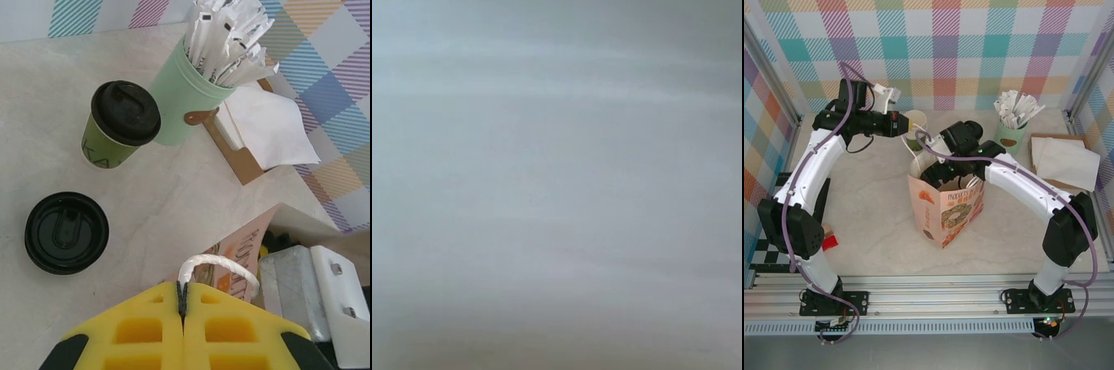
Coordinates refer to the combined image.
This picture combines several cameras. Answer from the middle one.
### What's the distance from my viewpoint to the spot at (544, 236)? Roughly is fine.
~29cm.

### Can you estimate how far the spot at (510, 223) is from the spot at (641, 190)? Roughly is fine.
~6cm.

### Give the depth of the spot at (641, 190) relative to the camera. Roughly is fine.
~29cm.

### Could you work out the distance between the spot at (448, 180) and the spot at (498, 209)? Roughly is fine.
~3cm.

### How far does the camera sit from the spot at (498, 123)? Roughly is fine.
~31cm.

### What's the camera depth reading for the spot at (448, 180)? Roughly is fine.
~31cm.

